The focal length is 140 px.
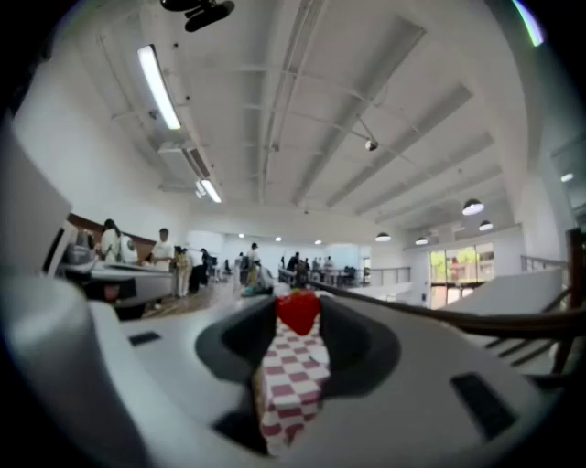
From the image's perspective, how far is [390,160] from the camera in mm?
2832

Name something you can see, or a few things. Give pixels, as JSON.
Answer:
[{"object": "red strawberry", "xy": [298, 313]}]

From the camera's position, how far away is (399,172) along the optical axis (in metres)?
3.249

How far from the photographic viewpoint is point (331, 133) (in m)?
2.441

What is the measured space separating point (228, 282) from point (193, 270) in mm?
2206

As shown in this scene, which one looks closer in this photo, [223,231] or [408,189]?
[408,189]

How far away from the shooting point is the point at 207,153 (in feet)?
8.685

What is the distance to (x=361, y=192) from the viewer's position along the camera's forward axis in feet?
14.850

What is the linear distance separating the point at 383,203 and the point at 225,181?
5.517 m

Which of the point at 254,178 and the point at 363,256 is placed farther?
the point at 363,256

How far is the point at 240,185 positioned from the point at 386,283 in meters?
7.702

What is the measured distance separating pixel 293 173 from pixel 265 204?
2069mm

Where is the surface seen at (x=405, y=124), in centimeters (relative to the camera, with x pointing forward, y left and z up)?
(190.3, -216.7, 212.8)

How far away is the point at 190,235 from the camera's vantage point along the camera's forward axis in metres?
4.858

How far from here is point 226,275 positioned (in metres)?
5.548

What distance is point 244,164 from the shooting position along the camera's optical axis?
127.02 inches

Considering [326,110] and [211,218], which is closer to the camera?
[326,110]

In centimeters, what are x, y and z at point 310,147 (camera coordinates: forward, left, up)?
(282.7, -30.7, 188.1)
